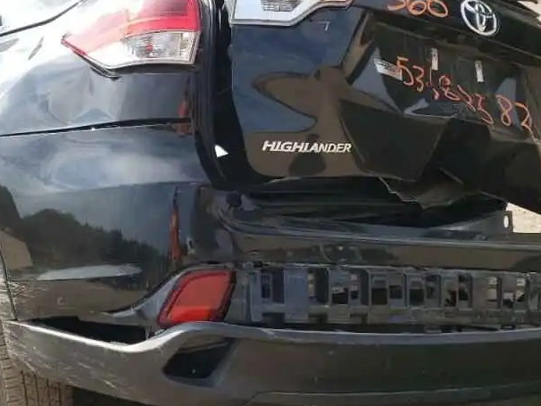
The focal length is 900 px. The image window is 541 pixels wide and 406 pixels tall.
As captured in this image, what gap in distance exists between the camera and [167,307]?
2.18m

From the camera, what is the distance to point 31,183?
2338 millimetres

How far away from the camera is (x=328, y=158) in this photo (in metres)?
2.35

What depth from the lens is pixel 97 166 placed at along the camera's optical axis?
2.25 metres

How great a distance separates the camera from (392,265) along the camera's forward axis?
7.77 ft

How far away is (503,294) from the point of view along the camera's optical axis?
101 inches

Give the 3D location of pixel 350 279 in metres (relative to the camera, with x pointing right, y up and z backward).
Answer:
(0.20, -0.19, -2.32)

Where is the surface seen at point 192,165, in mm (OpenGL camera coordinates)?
(-192, 92, -2212)

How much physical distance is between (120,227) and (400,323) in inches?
29.9

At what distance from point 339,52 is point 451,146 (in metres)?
0.49

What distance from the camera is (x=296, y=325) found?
2260mm

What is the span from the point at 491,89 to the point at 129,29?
107cm

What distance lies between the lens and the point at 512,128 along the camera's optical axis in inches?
108

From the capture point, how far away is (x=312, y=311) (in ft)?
7.41

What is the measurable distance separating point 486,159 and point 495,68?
0.26 m

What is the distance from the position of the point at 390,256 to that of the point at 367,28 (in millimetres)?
589

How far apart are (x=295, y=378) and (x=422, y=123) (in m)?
0.77

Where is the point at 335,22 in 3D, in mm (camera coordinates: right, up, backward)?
(161, 454, -2303)
